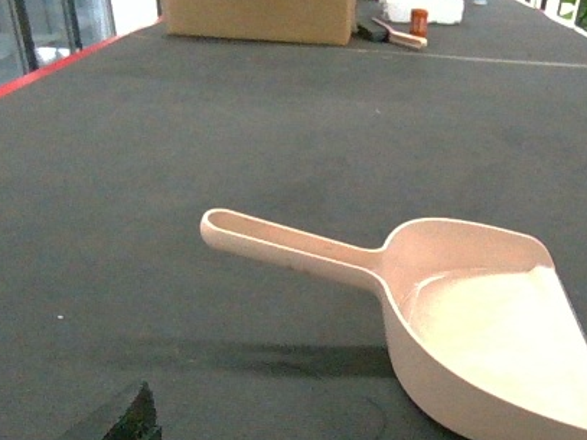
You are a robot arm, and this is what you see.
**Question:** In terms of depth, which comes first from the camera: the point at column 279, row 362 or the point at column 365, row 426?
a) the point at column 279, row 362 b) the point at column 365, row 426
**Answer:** b

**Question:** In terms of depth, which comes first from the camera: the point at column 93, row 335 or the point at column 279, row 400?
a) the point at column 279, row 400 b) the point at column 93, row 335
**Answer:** a

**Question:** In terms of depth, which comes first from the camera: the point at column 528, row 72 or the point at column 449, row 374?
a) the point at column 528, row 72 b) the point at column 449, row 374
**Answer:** b

